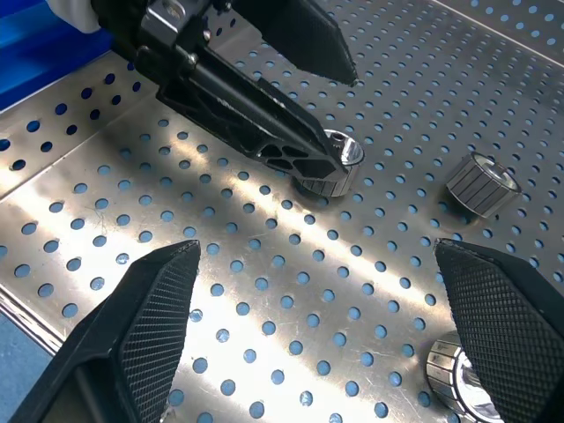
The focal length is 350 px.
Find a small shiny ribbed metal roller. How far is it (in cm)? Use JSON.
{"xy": [478, 182], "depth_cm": 20.0}
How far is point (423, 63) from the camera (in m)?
0.31
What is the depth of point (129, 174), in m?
0.20
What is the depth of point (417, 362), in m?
0.17
